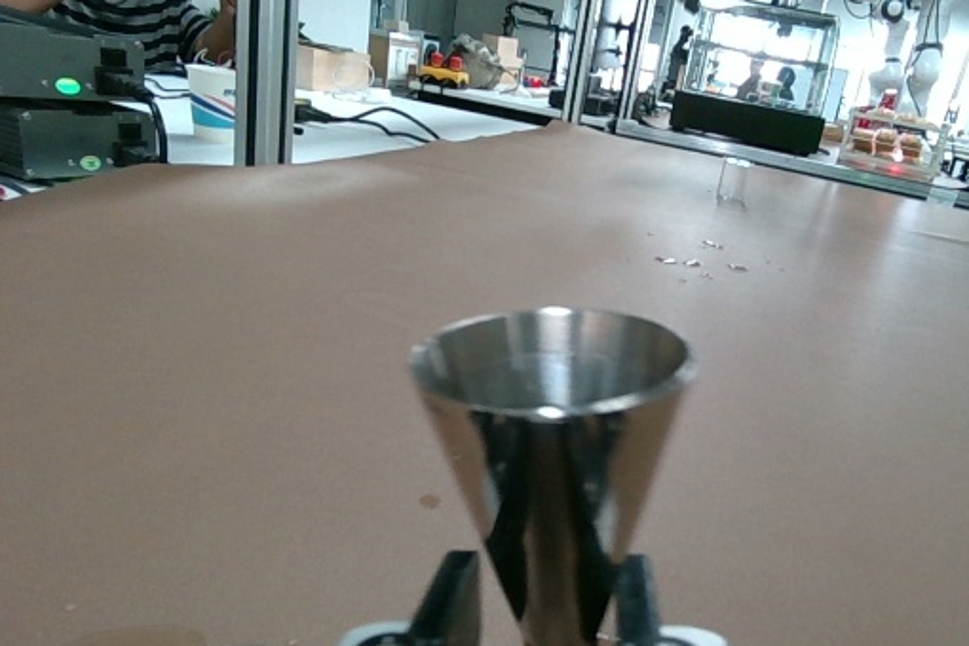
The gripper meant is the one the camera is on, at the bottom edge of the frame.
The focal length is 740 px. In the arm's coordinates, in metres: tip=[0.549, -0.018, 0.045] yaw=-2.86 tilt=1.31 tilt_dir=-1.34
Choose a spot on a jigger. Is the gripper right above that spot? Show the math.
Jigger: at (529, 460)
Where the gripper would land: (544, 618)
Offset right in the picture ≈ -0.008 m
Offset up in the picture ≈ -0.036 m (measured in the arm's xy plane; from this camera angle, the point appears above the landing spot)
Picture right, in the arm's axes = (cos(yaw), sin(yaw)) = (cos(-2.86), sin(-2.86)) = (-0.961, -0.278)
Picture up, in the arm's axes = (-sin(yaw), cos(yaw)) = (0.278, -0.961)
Move = offset right × picture right + offset up × picture up = -0.008 × (-0.961, -0.278) + (-0.036) × (0.278, -0.961) = (-0.002, 0.037) m
Target = tip + move = (0.549, -0.018) + (-0.002, 0.037) = (0.547, 0.019) m
Distance to move = √((-0.002)² + 0.037²) = 0.037 m
Lined up (within 0.02 m)? 0.037 ≥ 0.02, so no
